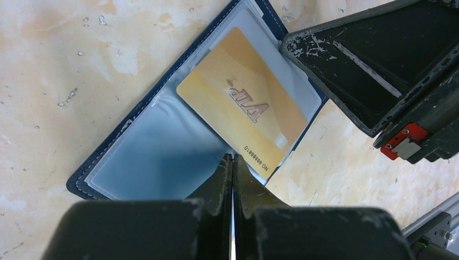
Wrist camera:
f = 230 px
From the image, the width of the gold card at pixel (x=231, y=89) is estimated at 5.4 centimeters.
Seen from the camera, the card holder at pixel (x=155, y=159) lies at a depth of 13.0 centimeters.
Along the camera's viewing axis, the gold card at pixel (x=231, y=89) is 14.2 centimeters out.
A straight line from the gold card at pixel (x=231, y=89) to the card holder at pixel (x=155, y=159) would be 6.0 centimeters long.
